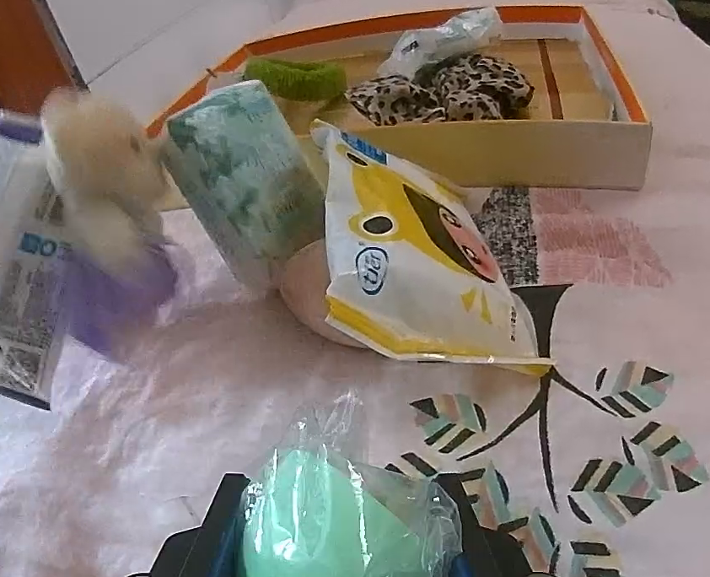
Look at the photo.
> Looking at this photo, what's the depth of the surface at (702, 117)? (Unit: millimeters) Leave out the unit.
254
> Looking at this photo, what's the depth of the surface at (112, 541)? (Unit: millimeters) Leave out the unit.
141
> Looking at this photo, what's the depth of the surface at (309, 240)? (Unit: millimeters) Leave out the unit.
195
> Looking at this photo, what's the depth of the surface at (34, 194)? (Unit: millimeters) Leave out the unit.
179
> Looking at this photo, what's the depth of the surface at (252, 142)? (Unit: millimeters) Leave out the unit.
188
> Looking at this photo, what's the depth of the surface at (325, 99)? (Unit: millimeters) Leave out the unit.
332
